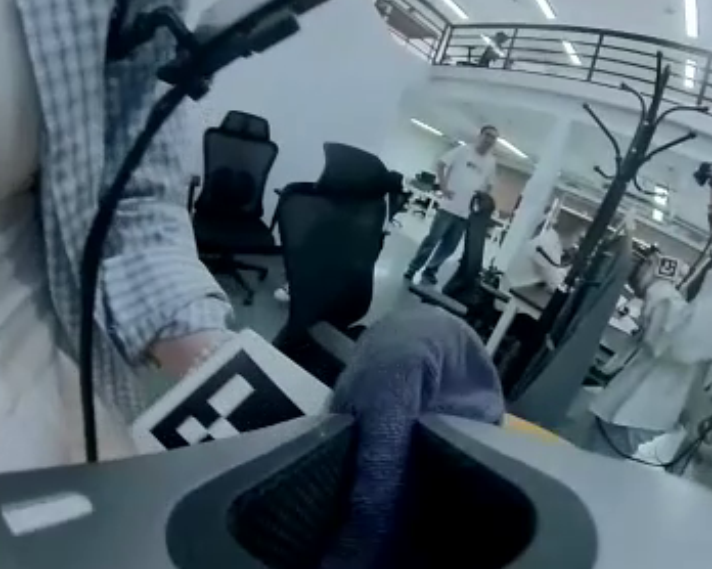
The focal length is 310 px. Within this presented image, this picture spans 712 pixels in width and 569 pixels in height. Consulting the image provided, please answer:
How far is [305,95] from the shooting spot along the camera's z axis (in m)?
2.087

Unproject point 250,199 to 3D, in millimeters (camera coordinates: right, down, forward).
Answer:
(-766, -602, 2148)

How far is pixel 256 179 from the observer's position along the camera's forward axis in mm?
2103

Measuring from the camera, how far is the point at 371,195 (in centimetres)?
103.2

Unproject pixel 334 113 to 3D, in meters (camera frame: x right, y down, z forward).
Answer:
(-0.196, -1.368, 2.285)

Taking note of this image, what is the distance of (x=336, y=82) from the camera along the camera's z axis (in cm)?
215.4

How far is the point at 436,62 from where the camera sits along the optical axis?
13.133ft

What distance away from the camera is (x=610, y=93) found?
7.190ft

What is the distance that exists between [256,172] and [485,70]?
342.1 centimetres

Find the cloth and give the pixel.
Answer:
(399, 396)

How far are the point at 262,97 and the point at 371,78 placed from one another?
37.19 inches

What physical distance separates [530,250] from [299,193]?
147.1cm

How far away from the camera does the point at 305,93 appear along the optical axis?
2.079 m

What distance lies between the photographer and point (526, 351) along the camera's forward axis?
884mm

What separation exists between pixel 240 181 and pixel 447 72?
11.944ft
